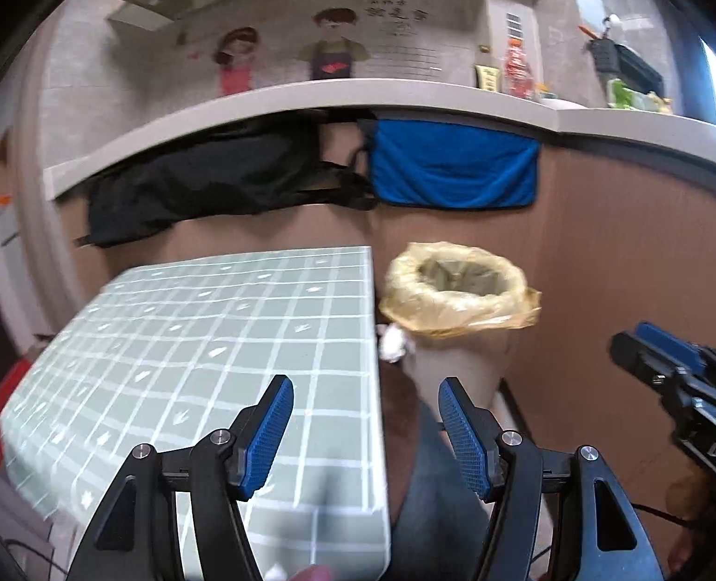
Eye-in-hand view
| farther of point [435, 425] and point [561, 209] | point [561, 209] |
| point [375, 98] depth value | 42 cm |
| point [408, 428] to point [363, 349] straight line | 10 cm |
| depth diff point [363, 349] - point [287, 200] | -21 cm |
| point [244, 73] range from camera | 81 cm |
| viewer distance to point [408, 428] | 25 cm |
